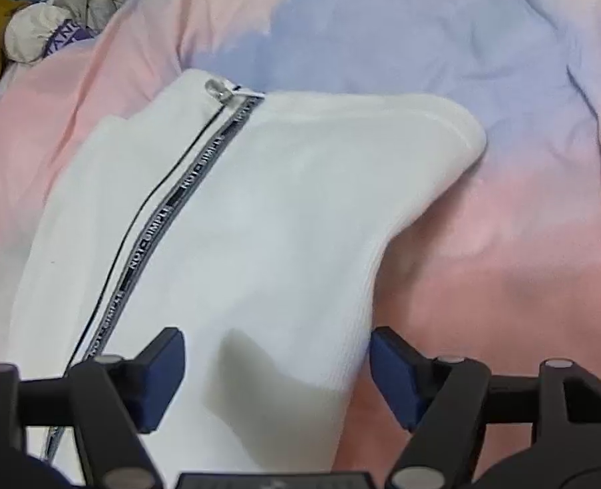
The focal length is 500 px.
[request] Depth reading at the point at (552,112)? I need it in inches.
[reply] 8.7 inches
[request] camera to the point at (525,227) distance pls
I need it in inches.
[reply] 8.1 inches
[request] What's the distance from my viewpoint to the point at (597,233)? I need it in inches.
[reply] 7.3 inches
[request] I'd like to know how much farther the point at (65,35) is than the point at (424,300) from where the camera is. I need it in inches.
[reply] 26.9 inches
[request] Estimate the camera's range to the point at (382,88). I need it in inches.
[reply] 11.1 inches
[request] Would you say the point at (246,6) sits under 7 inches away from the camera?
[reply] nope
